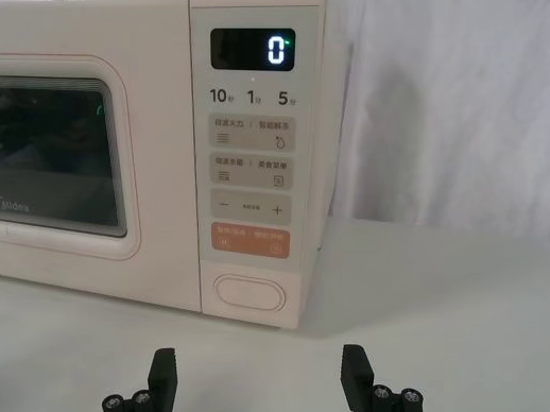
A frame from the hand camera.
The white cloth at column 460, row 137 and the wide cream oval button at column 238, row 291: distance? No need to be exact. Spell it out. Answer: Four hundred ten millimetres.
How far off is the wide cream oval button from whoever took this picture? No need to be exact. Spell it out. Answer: Three hundred twenty-nine millimetres.
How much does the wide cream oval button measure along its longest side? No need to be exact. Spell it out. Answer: Fifty-five millimetres.
